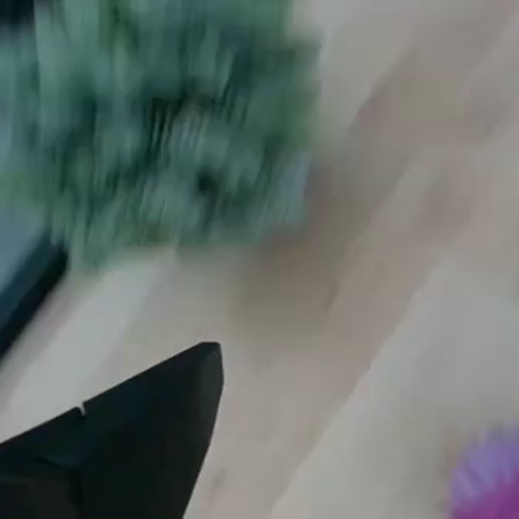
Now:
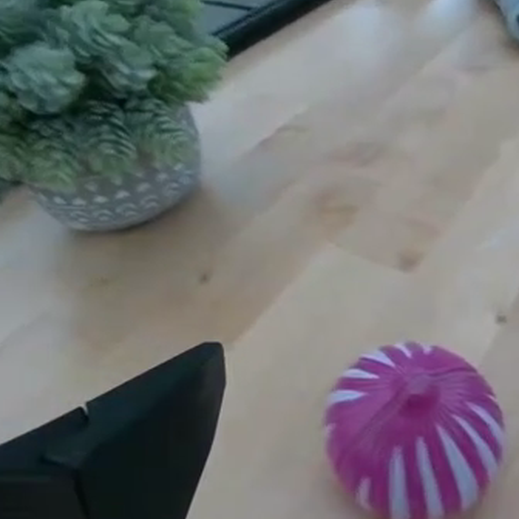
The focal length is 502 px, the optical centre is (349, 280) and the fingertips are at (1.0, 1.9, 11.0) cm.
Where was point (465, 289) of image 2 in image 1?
out of view
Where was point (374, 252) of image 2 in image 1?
[488, 273]
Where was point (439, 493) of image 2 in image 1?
out of view
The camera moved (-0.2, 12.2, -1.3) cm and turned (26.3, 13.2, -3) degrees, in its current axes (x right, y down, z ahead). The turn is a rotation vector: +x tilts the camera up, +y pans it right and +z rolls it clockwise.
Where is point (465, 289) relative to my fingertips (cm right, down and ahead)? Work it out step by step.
Same point in image 1: out of view, so can't triangulate
Depth ≈ 22.2 cm
Right of the camera = (x − centre x) × depth / focal length = (465 − 349) × 22.2 / 502 = 5.1 cm
Down from the camera = (y − centre y) × depth / focal length = (289 − 280) × 22.2 / 502 = 0.4 cm
From the fingertips = (right, down, depth) − fingertips = (5.1, 0.4, 22.2) − (1.0, 1.9, 11.0) = (4.1, -1.5, 11.2) cm
Between the fingers? no
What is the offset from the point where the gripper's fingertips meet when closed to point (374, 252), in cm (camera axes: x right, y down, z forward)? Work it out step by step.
Same point in image 1: (488, 273)
Lens distortion: small
With the camera's turn undone = (488, 273) rotated by (-26.3, -13.2, 3) degrees = (369, 521)
Shift in y = 521 − 252 = 269 px
Pixels from centre = 521 − 280 = 241 px
Depth = (focal length × move down − pixels from centre × move ahead) / shift = (502 × 12.2 − 241 × (-1.3)) / 269 = (6124.4 − (-313.3)) / 269 = 6437.7 / 269 = 23.9 cm
Right of the camera = (x − centre x) × depth / focal length = (374 − 349) × 23.9 / 502 = 1.2 cm
Down from the camera = (y − centre y) × depth / focal length = (252 − 280) × 23.9 / 502 = -1.3 cm
From the fingertips = (right, down, depth) − fingertips = (1.2, -1.3, 23.9) − (1.0, 1.9, 11.0) = (0.2, -3.2, 12.9) cm
Between the fingers? no
